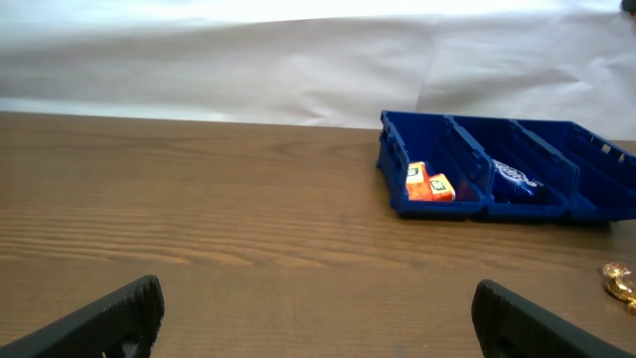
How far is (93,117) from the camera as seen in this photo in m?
0.592

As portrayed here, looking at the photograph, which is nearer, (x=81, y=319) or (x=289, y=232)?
(x=81, y=319)

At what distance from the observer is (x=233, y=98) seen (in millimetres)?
585

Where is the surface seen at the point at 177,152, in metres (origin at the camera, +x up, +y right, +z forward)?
(0.042, -0.209, 0.503)

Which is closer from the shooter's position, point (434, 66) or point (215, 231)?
point (215, 231)

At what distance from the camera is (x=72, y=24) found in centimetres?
52.1

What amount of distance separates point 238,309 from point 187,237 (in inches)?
4.41

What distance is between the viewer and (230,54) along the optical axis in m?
0.545

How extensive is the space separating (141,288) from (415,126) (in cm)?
46.4

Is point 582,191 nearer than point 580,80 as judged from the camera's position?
Yes

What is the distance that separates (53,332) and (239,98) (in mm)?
553

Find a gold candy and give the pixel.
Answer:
[621, 281]

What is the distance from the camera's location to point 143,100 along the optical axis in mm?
588

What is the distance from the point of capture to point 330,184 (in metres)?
0.454

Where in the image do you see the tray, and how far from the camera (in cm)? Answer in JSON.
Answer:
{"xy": [436, 209], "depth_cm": 37.7}

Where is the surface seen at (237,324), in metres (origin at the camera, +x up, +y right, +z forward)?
(-0.120, -0.061, 0.267)

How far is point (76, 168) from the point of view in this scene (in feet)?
1.467

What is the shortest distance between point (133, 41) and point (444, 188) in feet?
1.767

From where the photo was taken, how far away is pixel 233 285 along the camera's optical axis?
0.300 m
